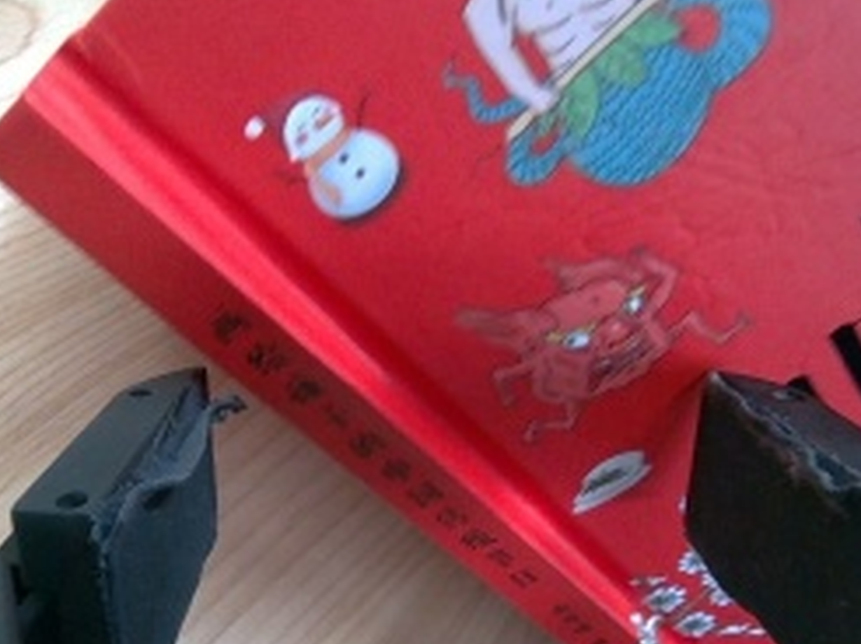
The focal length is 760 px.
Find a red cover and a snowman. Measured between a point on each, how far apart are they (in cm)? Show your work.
Red cover: at (792, 194), depth ≈ 8.8 cm
Snowman: at (344, 155), depth ≈ 8.5 cm
Gap in the image plane ≈ 5.2 cm
Depth gap = 8.8 − 8.5 = 0.3 cm
Total distance = √(gap in the image plane² + depth gap²) = √(5.2² + 0.3²) = 5.2 cm
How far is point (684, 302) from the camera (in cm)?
9.4
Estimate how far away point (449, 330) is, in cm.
10.8
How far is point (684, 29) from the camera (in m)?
0.081
